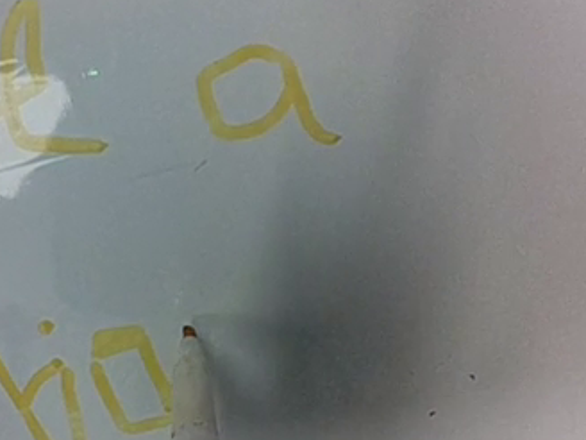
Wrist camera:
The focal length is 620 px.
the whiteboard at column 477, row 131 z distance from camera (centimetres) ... 14
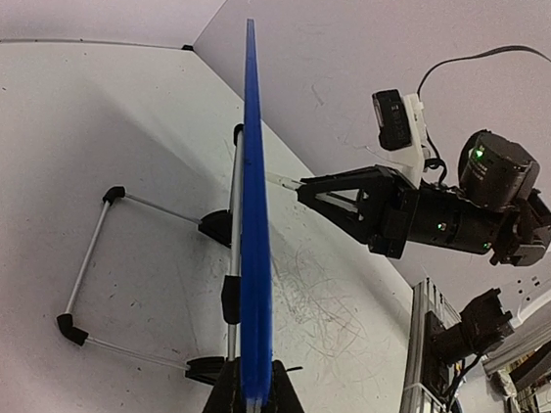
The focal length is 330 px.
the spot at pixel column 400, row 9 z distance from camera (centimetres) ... 53
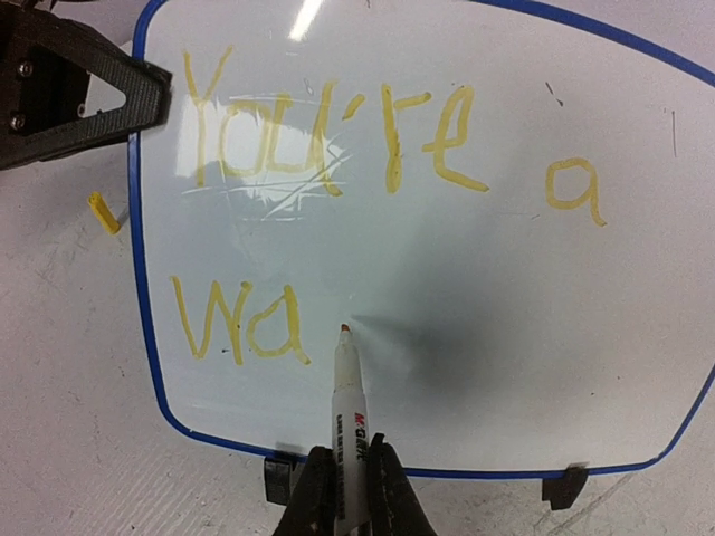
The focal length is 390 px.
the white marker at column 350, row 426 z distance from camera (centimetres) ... 10
